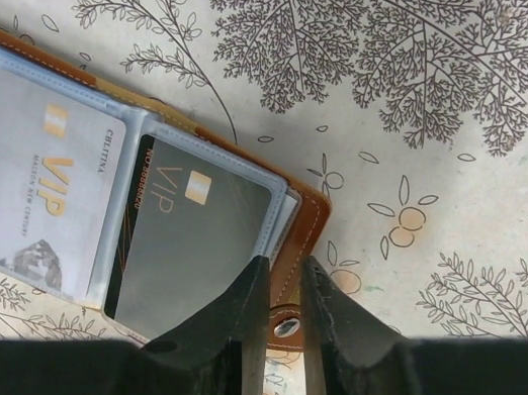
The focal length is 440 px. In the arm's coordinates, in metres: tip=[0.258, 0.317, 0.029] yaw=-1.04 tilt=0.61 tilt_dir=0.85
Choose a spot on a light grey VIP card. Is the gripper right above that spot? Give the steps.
Light grey VIP card: pixel (46, 202)
Where the gripper would land: (293, 248)
Offset right in the image ≈ -0.102 m
Offset up in the image ≈ 0.014 m
Image right, in the arm's axes = (cos(yaw), sin(yaw)) = (cos(-1.04), sin(-1.04)) = (0.506, -0.862)
Image up, in the arm's axes = (-sin(yaw), cos(yaw)) = (0.862, 0.506)
Move = offset right × image right + offset up × image up = -0.102 × (0.506, -0.862) + 0.014 × (0.862, 0.506) = (-0.040, 0.095) m
New position = tip + move = (0.258, 0.317) + (-0.040, 0.095) = (0.218, 0.412) m
Length of the move = √((-0.040)² + 0.095²) = 0.103 m
Lined up (within 0.02 m)? 0.103 ≥ 0.02, so no
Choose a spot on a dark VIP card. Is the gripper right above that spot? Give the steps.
Dark VIP card: pixel (186, 243)
Where the gripper would land: (293, 248)
Offset right in the image ≈ -0.039 m
Offset up in the image ≈ 0.002 m
Image right, in the arm's axes = (cos(yaw), sin(yaw)) = (cos(-1.04), sin(-1.04)) = (0.506, -0.862)
Image up, in the arm's axes = (-sin(yaw), cos(yaw)) = (0.862, 0.506)
Move = offset right × image right + offset up × image up = -0.039 × (0.506, -0.862) + 0.002 × (0.862, 0.506) = (-0.018, 0.035) m
New position = tip + move = (0.258, 0.317) + (-0.018, 0.035) = (0.240, 0.352) m
Length of the move = √((-0.018)² + 0.035²) = 0.039 m
Lined up (within 0.02 m)? 0.039 ≥ 0.02, so no
